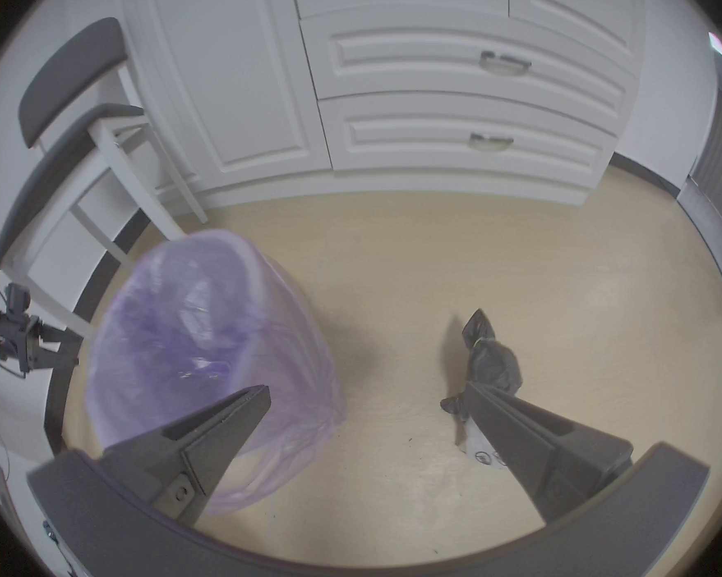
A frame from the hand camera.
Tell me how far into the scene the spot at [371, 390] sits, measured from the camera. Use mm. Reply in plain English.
Close to 313 millimeters.
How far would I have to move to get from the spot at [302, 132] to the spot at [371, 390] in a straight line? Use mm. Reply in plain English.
Close to 575 millimeters.
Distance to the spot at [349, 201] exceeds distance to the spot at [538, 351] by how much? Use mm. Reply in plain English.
Looks like 275 millimeters.
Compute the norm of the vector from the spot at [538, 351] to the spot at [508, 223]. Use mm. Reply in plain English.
Roughly 323 millimeters in a straight line.
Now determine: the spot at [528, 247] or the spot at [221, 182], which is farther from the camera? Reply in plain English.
My answer is the spot at [221, 182].
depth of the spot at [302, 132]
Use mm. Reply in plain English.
It's about 437 millimeters away.
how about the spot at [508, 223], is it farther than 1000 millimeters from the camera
no
